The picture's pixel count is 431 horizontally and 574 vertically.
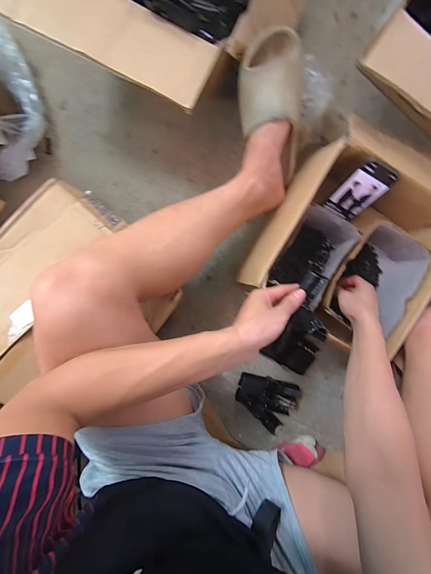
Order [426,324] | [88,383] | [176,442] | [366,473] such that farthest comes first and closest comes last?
[426,324], [176,442], [366,473], [88,383]

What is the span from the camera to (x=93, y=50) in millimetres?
397

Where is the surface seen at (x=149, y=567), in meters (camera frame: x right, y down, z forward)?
(-0.057, 0.241, 0.239)

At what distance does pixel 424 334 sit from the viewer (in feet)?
1.811

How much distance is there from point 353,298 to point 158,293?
1.176 ft

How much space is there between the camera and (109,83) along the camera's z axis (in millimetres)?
551

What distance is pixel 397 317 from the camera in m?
0.542

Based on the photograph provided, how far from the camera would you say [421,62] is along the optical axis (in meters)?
0.490

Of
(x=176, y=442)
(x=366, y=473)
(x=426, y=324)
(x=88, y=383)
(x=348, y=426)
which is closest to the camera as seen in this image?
(x=88, y=383)

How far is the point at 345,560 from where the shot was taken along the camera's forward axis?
1.280ft

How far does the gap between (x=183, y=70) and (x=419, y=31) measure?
1.367ft

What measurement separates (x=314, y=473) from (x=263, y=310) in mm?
356

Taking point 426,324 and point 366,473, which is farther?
point 426,324

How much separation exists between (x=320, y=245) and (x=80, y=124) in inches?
21.60

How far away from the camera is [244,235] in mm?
606

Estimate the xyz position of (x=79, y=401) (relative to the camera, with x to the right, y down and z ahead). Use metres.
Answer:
(-0.143, 0.121, 0.296)

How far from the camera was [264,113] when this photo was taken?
484mm

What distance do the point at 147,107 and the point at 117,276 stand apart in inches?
15.42

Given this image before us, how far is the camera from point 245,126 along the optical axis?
1.700 ft

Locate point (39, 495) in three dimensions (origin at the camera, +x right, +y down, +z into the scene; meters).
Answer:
(-0.130, 0.154, 0.207)

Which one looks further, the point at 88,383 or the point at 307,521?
the point at 307,521

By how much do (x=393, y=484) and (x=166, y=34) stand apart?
2.259 ft

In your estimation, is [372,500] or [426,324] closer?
[372,500]
